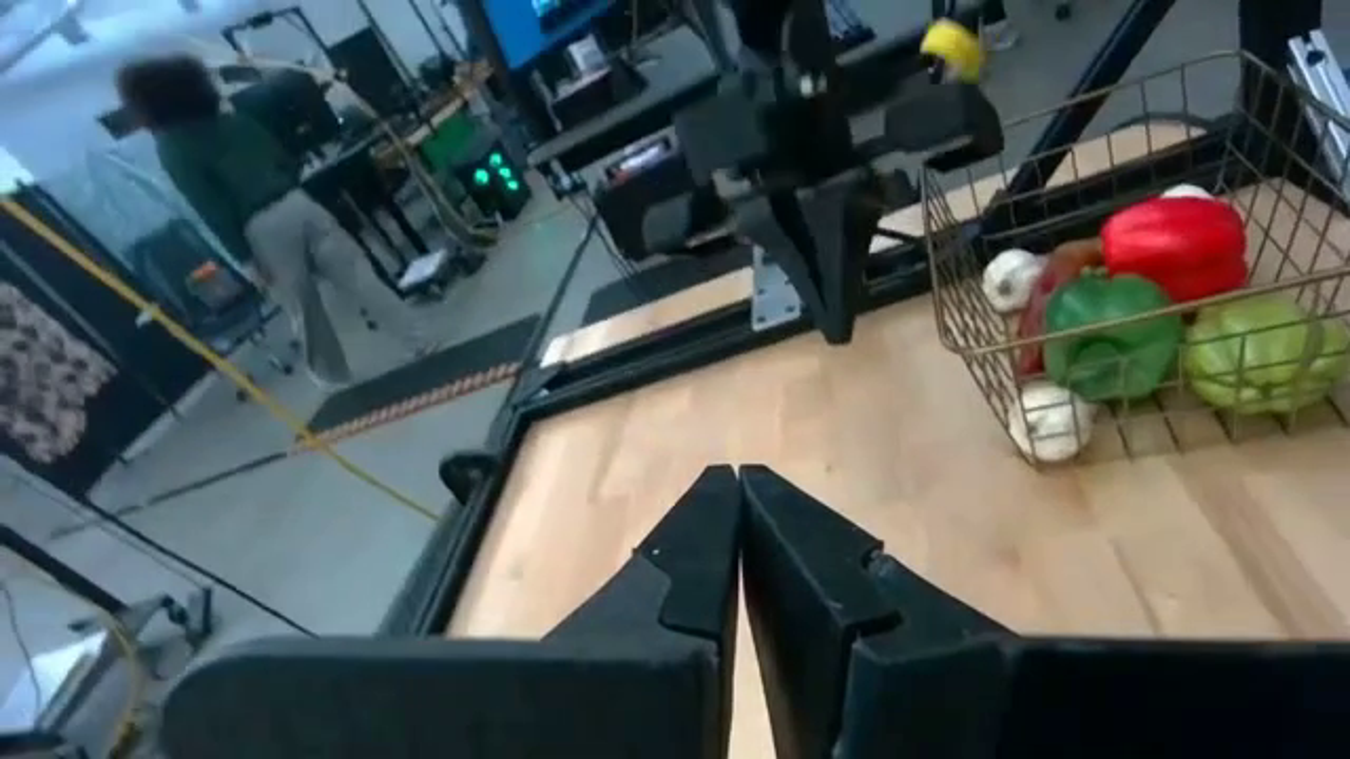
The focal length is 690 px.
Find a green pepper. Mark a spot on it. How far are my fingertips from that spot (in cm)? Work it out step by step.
Where the fingertips would meet: pixel (743, 505), depth ~ 11.0 cm
Green pepper: pixel (1262, 357), depth ~ 37.3 cm
Forward = object depth - fingertip depth = 37.3 - 11.0 = 26.3 cm
Right of the fingertips ~ 31.1 cm
Down from the fingertips ~ -3.5 cm
Straight-line distance = sqrt(forward**2 + right**2 + down**2) = sqrt(26.3**2 + 31.1**2 + (-3.5)**2) = 40.9 cm
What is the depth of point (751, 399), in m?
0.633
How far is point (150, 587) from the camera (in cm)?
275.1
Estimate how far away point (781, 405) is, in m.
0.608
